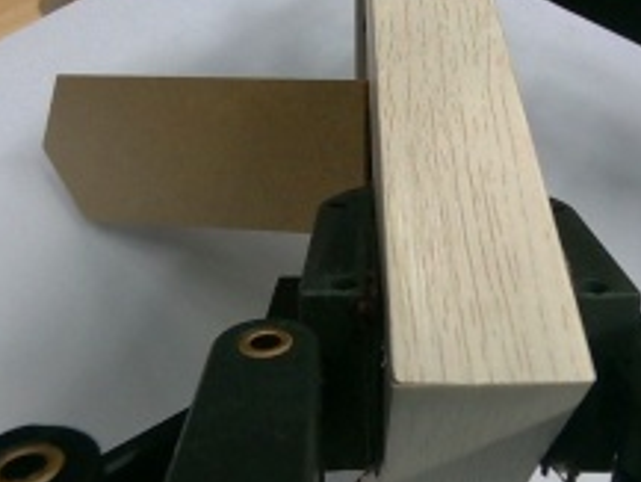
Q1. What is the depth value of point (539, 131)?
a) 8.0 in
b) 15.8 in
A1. b)

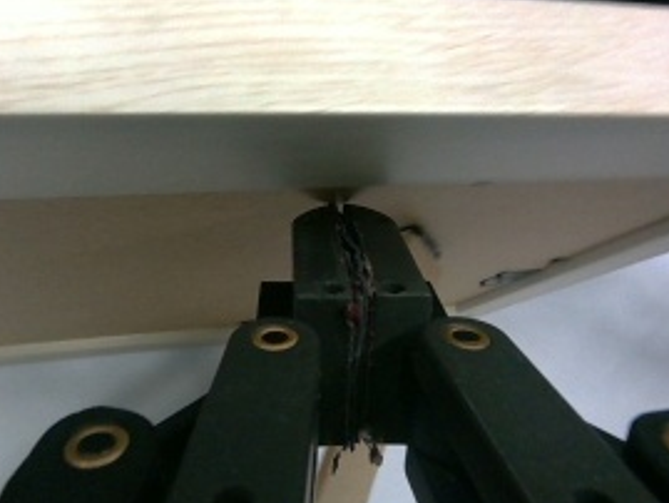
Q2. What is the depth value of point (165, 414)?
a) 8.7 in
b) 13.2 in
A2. a)

